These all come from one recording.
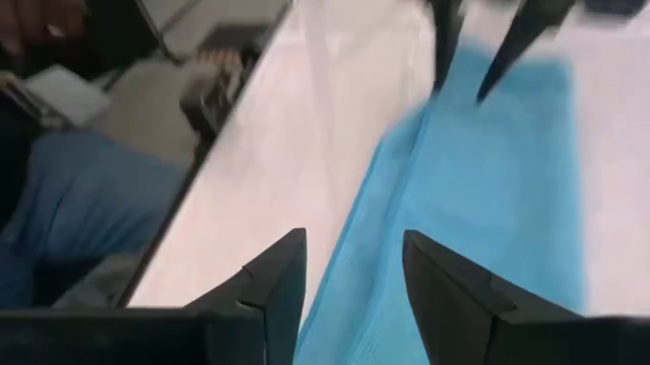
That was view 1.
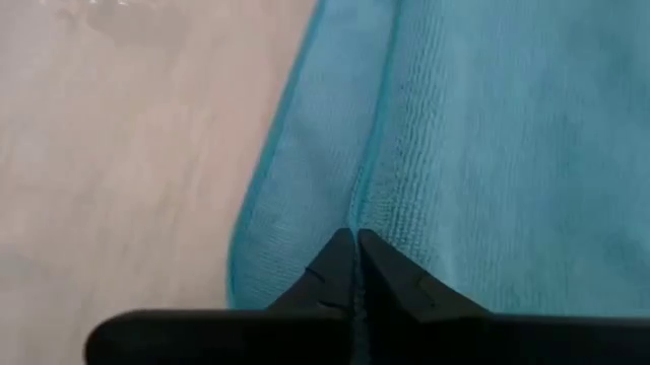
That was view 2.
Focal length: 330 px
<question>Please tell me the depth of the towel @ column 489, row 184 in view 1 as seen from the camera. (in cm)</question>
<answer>It's about 26.5 cm away.</answer>
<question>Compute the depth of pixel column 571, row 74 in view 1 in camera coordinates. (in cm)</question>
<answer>Looks like 32.9 cm.</answer>
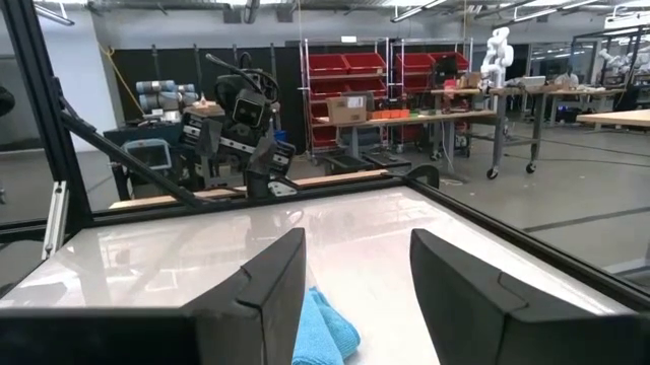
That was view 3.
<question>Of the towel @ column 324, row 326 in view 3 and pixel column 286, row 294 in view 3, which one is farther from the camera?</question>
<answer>The towel @ column 324, row 326 in view 3, I'd say.</answer>
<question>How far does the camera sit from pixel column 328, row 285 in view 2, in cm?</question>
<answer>The depth is 6.6 cm.</answer>
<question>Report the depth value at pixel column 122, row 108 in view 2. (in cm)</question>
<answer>The depth is 14.6 cm.</answer>
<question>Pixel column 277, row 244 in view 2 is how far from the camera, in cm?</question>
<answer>The camera is 12.6 cm from pixel column 277, row 244 in view 2.</answer>
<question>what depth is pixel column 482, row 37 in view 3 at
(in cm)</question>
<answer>Looks like 470.8 cm.</answer>
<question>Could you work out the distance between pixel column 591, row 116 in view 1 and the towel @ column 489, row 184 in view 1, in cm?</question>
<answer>12.7 cm or so.</answer>
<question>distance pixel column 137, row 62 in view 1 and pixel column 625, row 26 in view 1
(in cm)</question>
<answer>About 241.7 cm apart.</answer>
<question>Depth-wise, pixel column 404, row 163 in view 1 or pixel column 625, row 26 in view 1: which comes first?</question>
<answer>Pixel column 404, row 163 in view 1 is closest.</answer>
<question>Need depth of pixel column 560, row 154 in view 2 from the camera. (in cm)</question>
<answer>Depth: 13.5 cm.</answer>
